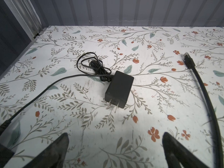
Could you tell me how far to the left or right the plug near 187,58 is from the fingers, in centimetres? Leave out the unit. Use signs: + is right. -> 17.0
How big a vertical shift, in the gripper frame, aims the gripper at the plug near 187,58, in centimetres? Leave out the unit. Positive means down. -> -3.9
i need the depth for the plug near 187,58
(Unit: centimetres) Leave out the unit. -> 21.9
